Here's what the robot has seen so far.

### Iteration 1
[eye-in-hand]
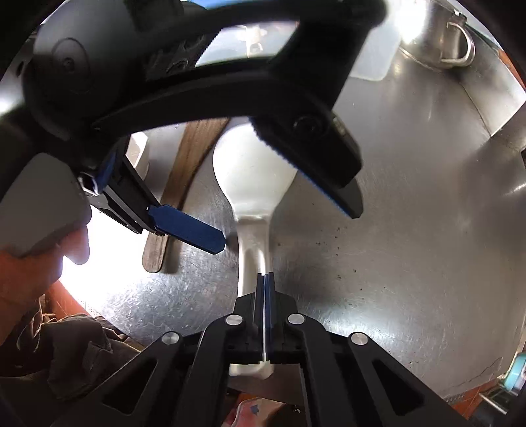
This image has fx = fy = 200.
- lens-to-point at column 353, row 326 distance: 0.184 metres

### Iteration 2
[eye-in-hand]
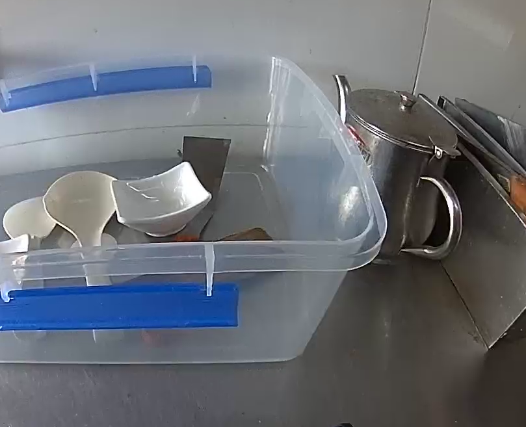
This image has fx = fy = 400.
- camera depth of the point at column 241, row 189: 0.449 metres
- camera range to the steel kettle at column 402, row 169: 0.305 metres
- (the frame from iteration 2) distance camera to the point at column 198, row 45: 0.403 metres
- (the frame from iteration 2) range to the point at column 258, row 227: 0.404 metres
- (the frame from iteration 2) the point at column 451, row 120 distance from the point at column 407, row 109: 0.105 metres
